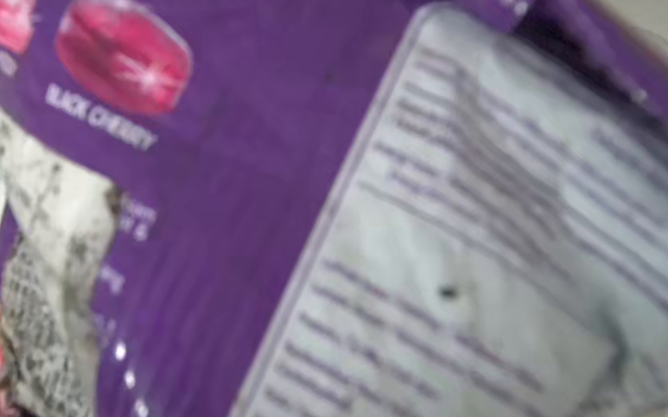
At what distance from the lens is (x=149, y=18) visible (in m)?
0.061

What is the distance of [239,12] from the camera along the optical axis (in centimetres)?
6.2

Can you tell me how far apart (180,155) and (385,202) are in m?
0.021

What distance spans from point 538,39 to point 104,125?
4.6 cm

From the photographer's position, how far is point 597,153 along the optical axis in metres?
0.063

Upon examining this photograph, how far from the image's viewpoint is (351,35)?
0.062 metres

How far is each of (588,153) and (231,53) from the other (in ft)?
0.118

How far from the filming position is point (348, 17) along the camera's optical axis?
63mm

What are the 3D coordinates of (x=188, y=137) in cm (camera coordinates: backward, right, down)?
(-6.0, -1.6, -0.7)

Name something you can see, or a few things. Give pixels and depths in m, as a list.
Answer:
- purple snack packet [270,158]: 0.059 m

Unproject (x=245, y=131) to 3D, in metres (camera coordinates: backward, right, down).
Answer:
(-0.060, -0.009, -0.007)

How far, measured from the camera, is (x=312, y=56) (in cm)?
6.2

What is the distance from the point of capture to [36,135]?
0.198 ft

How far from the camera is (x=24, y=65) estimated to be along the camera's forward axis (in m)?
0.061
